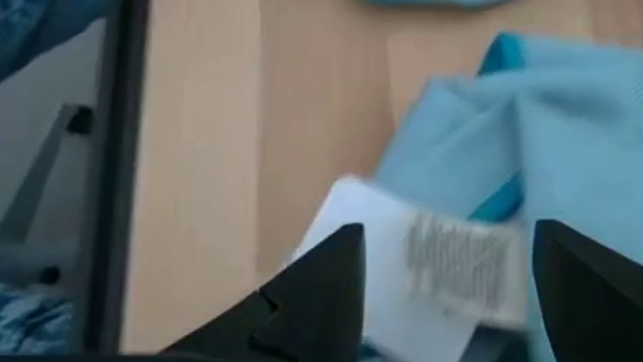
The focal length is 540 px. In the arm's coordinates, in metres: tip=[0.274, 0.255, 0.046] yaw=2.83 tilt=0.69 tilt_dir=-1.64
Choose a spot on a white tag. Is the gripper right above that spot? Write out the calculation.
White tag: pixel (434, 285)
Spot straight below the gripper: (458, 256)
Gap right in the picture ≈ -0.006 m
Gap up in the picture ≈ -0.006 m
Picture right, in the arm's axes = (cos(yaw), sin(yaw)) = (cos(2.83), sin(2.83)) = (-0.952, 0.307)
Picture up, in the arm's axes = (-sin(yaw), cos(yaw)) = (-0.307, -0.952)
Move = gap right × picture right + gap up × picture up = -0.006 × (-0.952, 0.307) + (-0.006) × (-0.307, -0.952) = (0.008, 0.004) m
New position = tip + move = (0.274, 0.255) + (0.008, 0.004) = (0.282, 0.259) m
Distance to move = √(0.008² + 0.004²) = 0.009 m
Lined up (within 0.02 m)? 0.009 < 0.02, so yes
